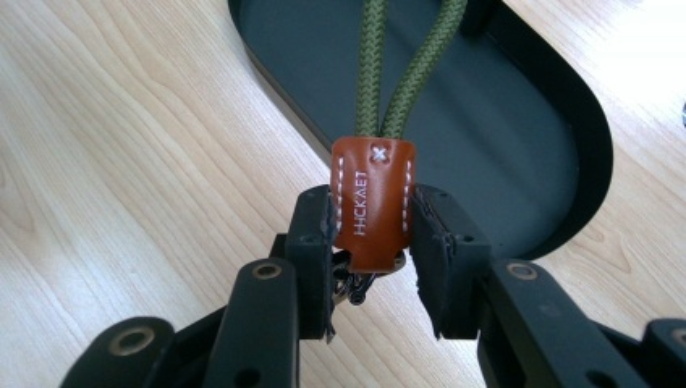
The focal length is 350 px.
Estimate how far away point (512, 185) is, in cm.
24.0
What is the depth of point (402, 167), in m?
0.09
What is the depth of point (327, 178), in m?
0.24
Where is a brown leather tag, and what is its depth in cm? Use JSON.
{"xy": [372, 162], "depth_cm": 8.4}
